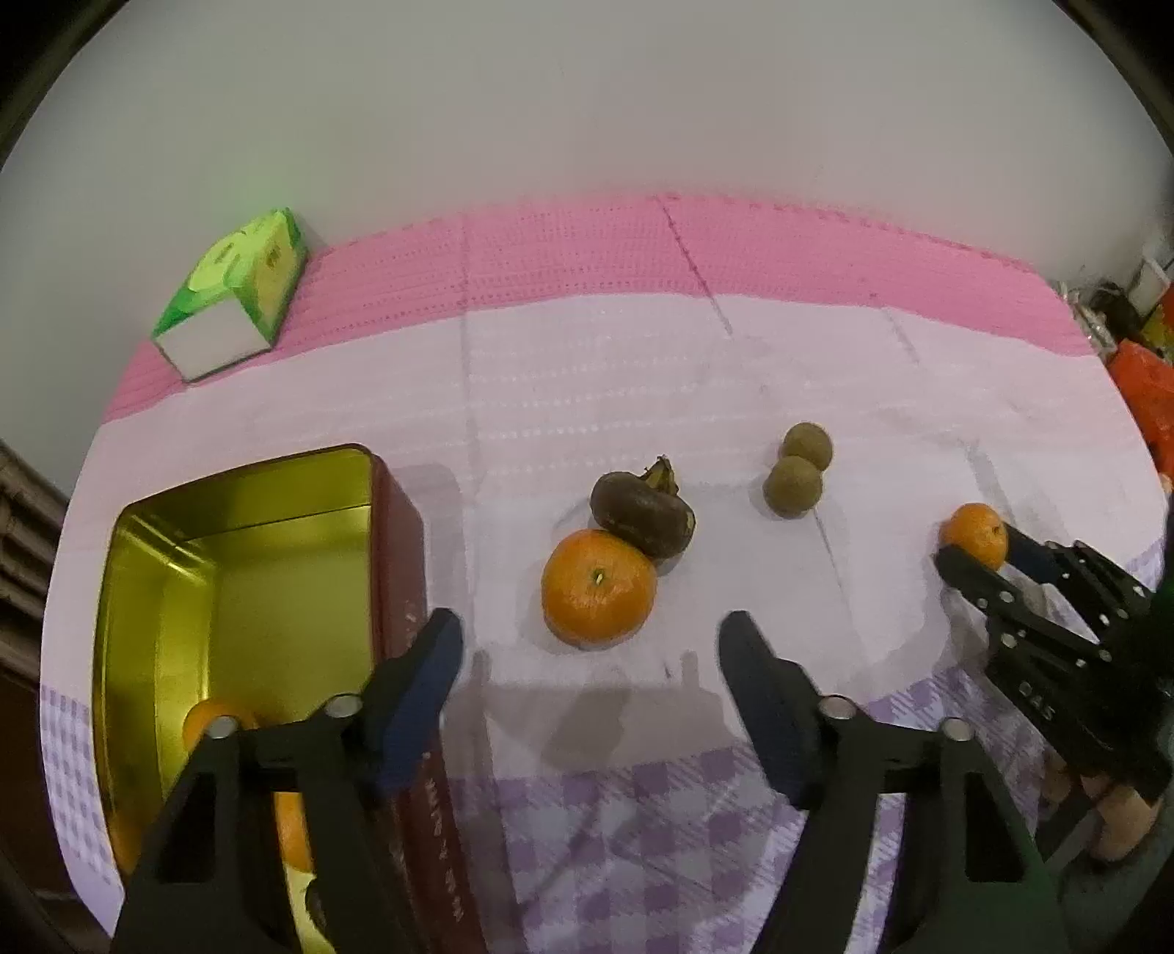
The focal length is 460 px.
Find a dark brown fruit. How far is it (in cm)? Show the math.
Pixel: (644, 522)
Edge pixels: (622, 471), (665, 562)
Size in the image = sqrt((665 - 622)^2 + (562 - 471)^2) = 101 px
Physical size ≈ 3.6 cm
Distance from the camera = focal length * physical size / size in the image = 460 * 3.6 / 101 = 16.4 cm
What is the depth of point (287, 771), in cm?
5.7
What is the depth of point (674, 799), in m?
0.14
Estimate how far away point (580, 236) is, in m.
0.29
